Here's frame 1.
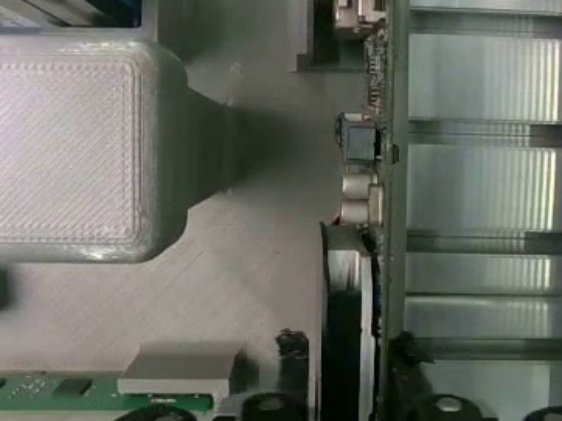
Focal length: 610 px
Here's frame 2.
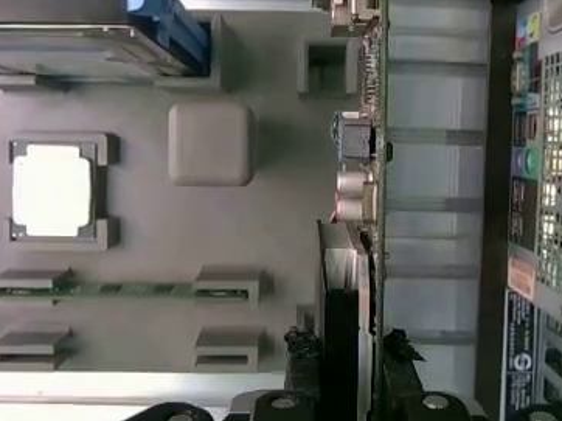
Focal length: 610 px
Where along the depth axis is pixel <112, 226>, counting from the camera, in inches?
14.1
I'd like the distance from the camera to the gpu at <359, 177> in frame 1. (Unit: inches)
5.9
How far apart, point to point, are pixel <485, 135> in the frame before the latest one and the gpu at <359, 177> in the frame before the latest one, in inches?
3.5
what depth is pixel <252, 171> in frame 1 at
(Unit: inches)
8.5
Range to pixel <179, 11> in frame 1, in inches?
7.7
